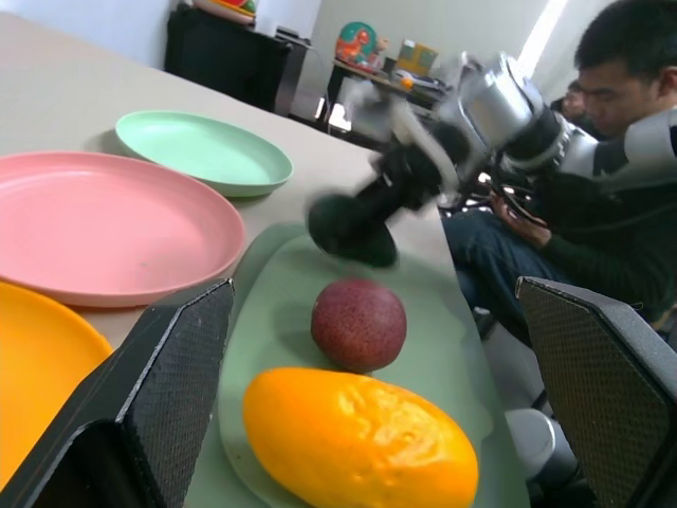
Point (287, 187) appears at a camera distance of 486 mm.
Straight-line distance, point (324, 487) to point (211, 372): 106 mm.
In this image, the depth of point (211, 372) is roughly 86 mm.
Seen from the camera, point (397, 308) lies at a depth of 259 mm.
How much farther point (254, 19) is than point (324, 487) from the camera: 918 mm.
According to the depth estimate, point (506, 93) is 308 mm from the camera.
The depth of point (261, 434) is 172 mm.
